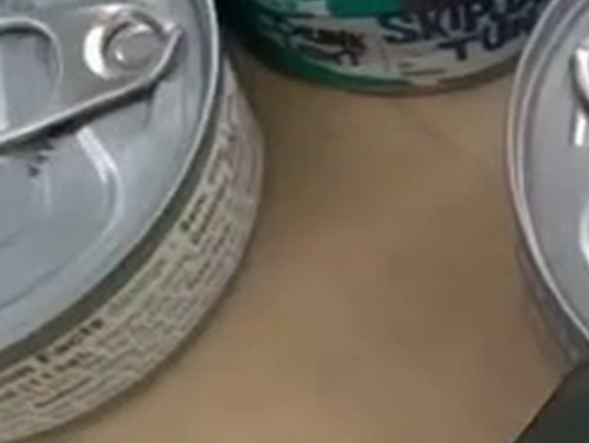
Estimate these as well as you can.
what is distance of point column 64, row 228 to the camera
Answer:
13.0 cm.
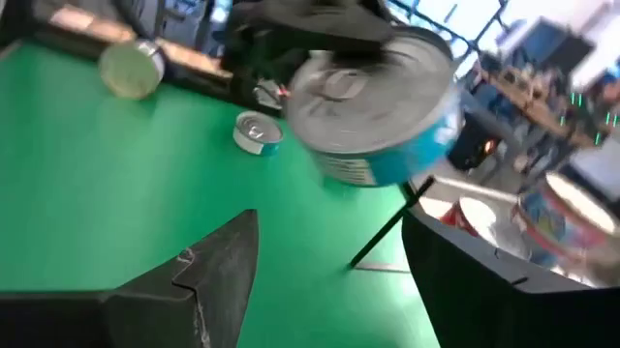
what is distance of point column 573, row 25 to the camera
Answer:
353.9 cm.
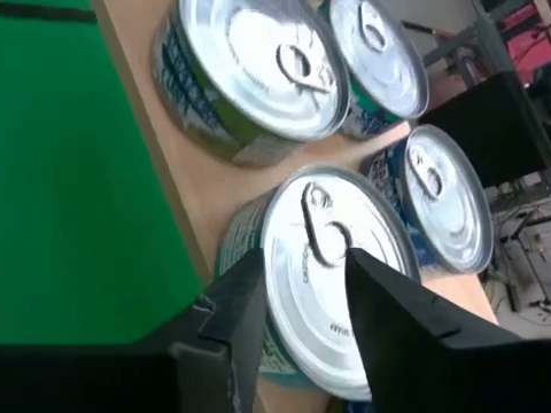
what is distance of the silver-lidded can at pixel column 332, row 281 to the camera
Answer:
13.1 cm.
